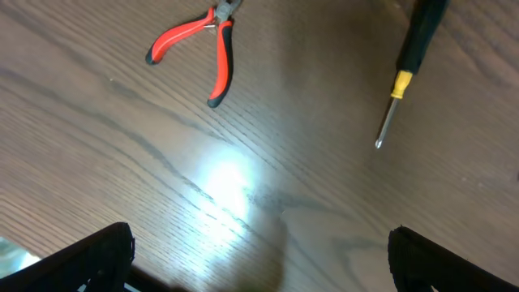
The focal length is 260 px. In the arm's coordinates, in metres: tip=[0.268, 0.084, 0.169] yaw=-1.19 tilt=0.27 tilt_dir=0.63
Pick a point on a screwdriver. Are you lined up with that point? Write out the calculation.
Screwdriver: at (413, 56)
Spot straight below the gripper: (273, 145)
Gap right in the image ≈ 0.123 m
Gap up in the image ≈ 0.086 m
Image right, in the arm's axes = (cos(yaw), sin(yaw)) = (cos(-1.19), sin(-1.19)) = (0.372, -0.928)
Image up, in the arm's axes = (-sin(yaw), cos(yaw)) = (0.928, 0.372)
Move = gap right × image right + gap up × image up = 0.123 × (0.372, -0.928) + 0.086 × (0.928, 0.372) = (0.126, -0.082) m
New position = tip + move = (0.268, 0.084) + (0.126, -0.082) = (0.394, 0.002) m
Length of the move = √(0.126² + (-0.082)²) = 0.150 m
Lined up (within 0.02 m)? 0.150 ≥ 0.02, so no
